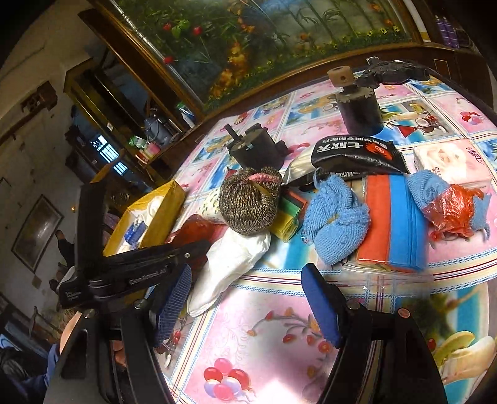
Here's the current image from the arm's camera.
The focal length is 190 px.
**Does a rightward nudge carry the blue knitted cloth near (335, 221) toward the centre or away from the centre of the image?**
Away from the centre.

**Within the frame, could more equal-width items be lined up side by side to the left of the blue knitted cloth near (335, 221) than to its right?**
Yes.

